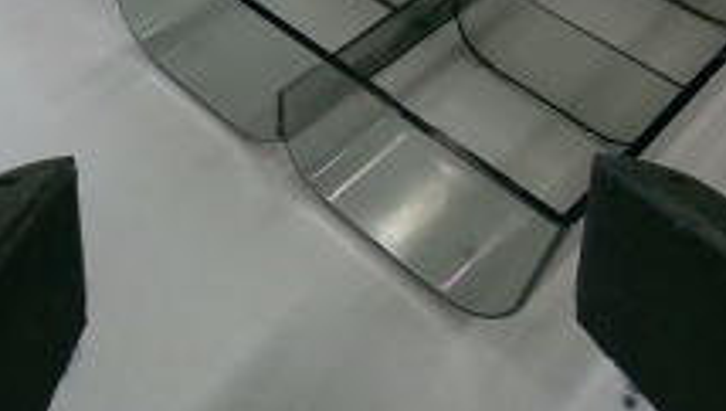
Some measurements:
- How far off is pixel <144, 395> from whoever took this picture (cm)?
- 13.9 cm, roughly.
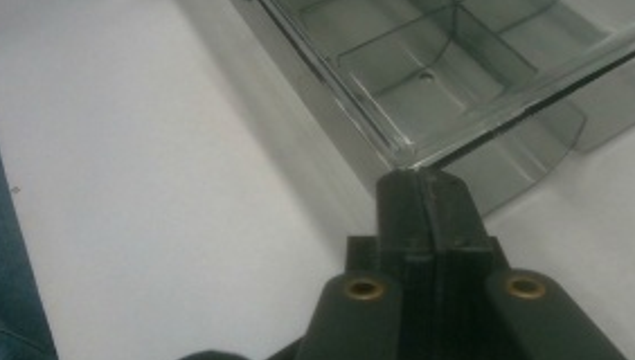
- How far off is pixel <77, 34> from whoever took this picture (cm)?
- 22.6 cm, roughly.
